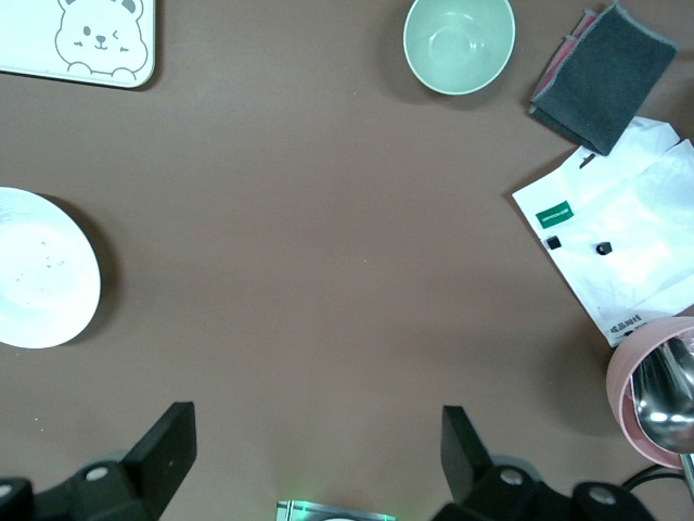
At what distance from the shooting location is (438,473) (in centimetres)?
64.9

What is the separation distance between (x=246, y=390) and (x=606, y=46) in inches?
25.64

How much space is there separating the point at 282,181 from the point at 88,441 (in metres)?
0.523

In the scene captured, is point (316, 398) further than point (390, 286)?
Yes

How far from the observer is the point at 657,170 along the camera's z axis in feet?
1.719

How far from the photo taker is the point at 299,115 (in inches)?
20.88

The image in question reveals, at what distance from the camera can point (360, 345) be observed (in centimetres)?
60.3

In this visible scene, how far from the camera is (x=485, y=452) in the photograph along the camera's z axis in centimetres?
11.7

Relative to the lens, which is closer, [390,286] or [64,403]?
[390,286]

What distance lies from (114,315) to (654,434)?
753mm

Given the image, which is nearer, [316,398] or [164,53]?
[164,53]

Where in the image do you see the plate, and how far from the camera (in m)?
[38, 271], 0.589 m

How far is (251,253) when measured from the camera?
22.69 inches

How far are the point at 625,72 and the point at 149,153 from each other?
598mm

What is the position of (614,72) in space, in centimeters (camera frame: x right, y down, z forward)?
(31.2, -22.4, 49.1)

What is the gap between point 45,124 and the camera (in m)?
0.547

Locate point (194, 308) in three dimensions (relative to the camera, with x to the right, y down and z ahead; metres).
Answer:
(-0.222, 0.067, 0.600)

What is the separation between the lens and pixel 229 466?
0.662 m
